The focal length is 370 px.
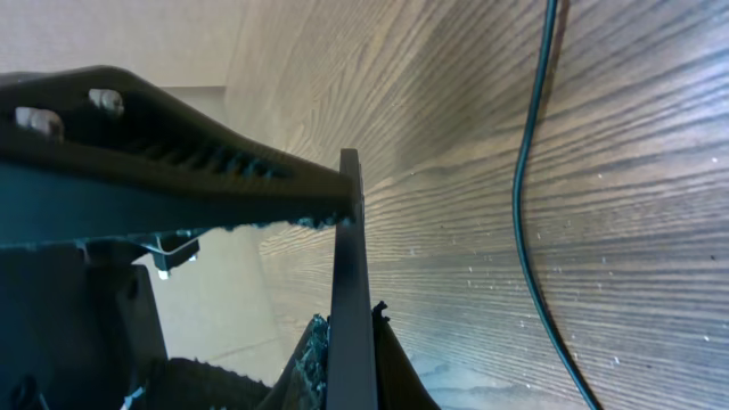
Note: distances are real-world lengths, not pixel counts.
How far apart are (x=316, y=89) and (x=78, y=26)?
1.454 feet

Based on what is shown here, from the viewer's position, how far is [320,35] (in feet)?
1.297

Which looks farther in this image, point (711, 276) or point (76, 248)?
point (711, 276)

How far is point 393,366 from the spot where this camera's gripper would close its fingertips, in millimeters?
29

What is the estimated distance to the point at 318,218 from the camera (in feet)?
0.299

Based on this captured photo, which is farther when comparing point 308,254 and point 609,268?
point 308,254

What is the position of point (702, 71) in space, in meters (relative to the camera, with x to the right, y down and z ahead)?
(0.126, -0.049, 0.136)

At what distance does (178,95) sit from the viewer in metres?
0.849

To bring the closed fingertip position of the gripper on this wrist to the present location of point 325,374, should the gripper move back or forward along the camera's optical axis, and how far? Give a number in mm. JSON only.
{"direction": "back", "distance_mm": 30}

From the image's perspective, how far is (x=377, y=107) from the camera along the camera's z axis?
12.83 inches

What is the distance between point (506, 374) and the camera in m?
0.251

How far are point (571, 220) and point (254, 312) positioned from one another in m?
0.806

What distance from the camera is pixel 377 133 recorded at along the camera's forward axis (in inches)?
13.14

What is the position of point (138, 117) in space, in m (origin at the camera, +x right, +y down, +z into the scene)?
(-0.060, -0.023, 0.099)

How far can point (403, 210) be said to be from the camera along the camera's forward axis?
0.320 metres

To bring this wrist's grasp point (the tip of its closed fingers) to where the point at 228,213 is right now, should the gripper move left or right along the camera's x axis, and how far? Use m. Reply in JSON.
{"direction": "left", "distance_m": 0.028}

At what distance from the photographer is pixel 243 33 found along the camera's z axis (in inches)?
25.85

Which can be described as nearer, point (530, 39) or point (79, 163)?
point (79, 163)

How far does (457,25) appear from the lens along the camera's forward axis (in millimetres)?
231

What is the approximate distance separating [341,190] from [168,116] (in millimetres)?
52

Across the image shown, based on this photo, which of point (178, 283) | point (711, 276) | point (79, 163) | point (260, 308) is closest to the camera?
point (79, 163)

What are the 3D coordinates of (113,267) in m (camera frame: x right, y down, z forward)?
(-0.090, 0.023, 0.132)

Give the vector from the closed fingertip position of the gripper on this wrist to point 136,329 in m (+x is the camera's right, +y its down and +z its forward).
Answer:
(-0.084, 0.012, 0.042)

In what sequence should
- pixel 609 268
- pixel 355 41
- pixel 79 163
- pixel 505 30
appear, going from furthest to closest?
pixel 355 41 → pixel 505 30 → pixel 609 268 → pixel 79 163

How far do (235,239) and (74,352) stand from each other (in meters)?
0.803

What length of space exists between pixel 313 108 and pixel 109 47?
45.4 centimetres

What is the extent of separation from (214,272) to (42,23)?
1.772 feet
